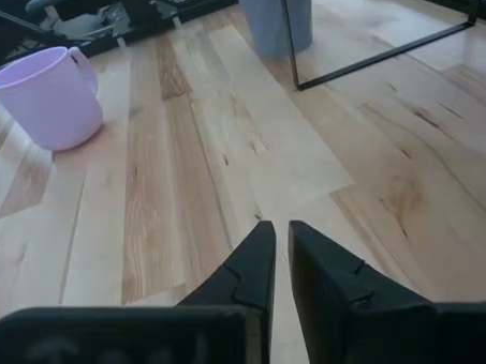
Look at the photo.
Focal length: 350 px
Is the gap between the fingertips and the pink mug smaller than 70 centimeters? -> Yes.
